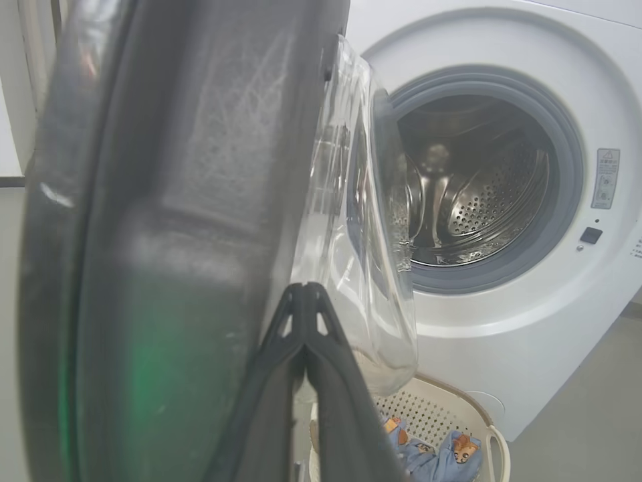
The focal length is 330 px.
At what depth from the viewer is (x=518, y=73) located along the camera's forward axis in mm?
379

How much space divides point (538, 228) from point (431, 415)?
1.232ft

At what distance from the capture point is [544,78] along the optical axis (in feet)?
1.235

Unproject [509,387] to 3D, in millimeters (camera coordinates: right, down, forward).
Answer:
(324, 251, 580)

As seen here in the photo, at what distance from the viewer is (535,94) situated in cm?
38.6

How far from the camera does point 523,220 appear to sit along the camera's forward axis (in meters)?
0.477

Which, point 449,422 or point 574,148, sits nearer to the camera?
point 574,148

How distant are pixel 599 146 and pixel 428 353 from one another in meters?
0.394

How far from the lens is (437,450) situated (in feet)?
1.780

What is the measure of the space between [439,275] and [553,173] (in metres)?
0.213

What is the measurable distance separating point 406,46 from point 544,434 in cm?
78.3

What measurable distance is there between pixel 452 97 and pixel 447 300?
31.1cm

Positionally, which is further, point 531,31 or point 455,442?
point 455,442

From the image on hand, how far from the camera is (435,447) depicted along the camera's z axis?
593 millimetres

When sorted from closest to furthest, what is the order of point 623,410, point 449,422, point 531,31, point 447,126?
point 531,31
point 447,126
point 449,422
point 623,410

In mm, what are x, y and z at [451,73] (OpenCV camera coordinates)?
(156, -202, 397)

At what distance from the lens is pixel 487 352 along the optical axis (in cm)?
55.8

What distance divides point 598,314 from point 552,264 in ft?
0.332

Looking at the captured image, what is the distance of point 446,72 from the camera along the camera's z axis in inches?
15.62

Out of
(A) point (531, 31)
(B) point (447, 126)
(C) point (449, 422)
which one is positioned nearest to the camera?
(A) point (531, 31)

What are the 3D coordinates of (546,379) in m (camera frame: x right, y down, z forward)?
(0.371, 0.229, 0.555)

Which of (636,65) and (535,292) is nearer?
(636,65)

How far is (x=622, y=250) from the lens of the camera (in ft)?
1.438
